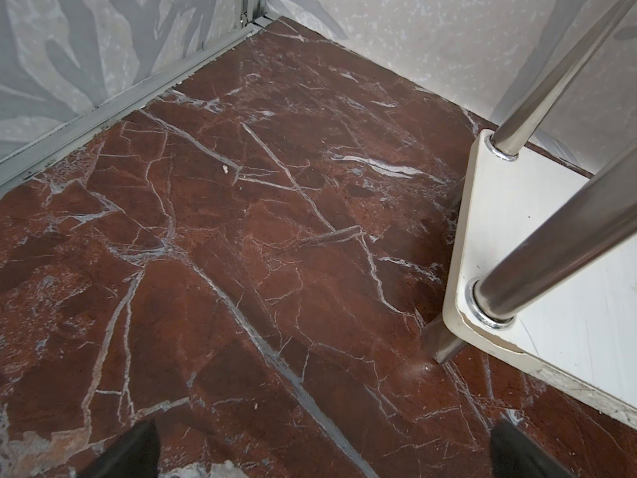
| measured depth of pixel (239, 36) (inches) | 17.2 |
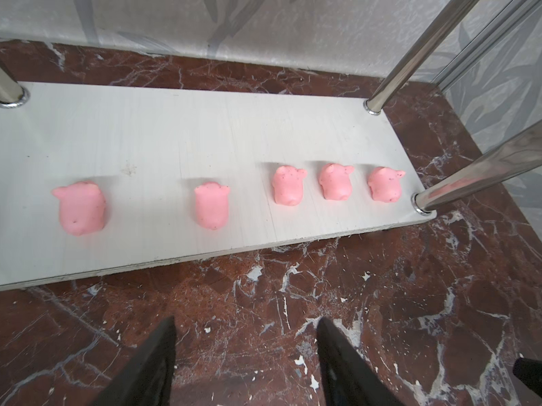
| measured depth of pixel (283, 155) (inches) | 11.2 |
